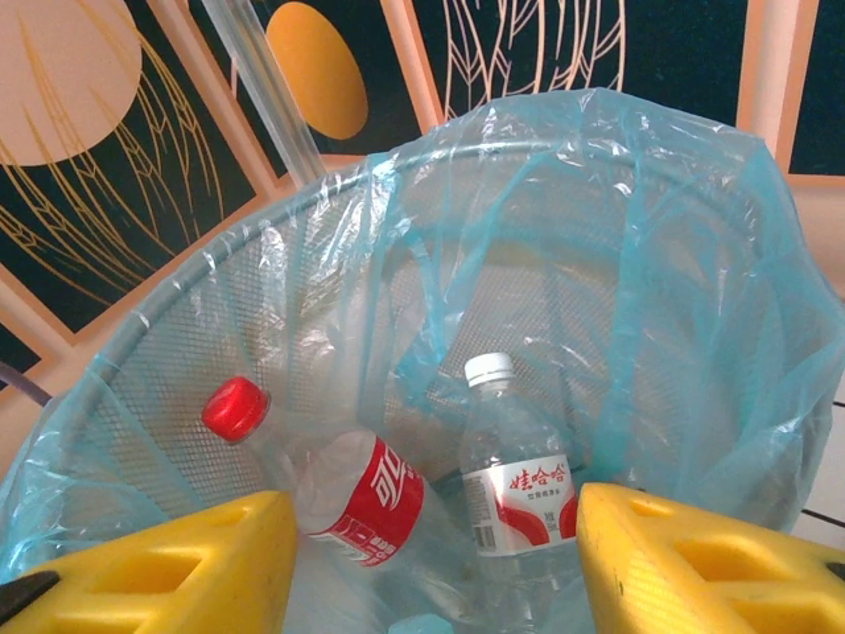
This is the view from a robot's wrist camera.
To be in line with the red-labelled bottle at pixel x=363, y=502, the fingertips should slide 3 centimeters left.
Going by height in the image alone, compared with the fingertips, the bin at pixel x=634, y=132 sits higher.
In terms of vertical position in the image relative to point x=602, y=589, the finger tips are further up.
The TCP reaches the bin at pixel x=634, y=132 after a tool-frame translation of 8 centimeters right, 5 centimeters up and 15 centimeters forward.
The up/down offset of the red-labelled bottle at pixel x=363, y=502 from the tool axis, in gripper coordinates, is 14 centimeters down.
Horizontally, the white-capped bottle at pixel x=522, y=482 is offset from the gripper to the right.
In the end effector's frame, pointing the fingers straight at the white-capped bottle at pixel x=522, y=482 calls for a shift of 6 centimeters right and 14 centimeters down.
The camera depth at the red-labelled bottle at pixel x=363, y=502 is 28 centimeters.
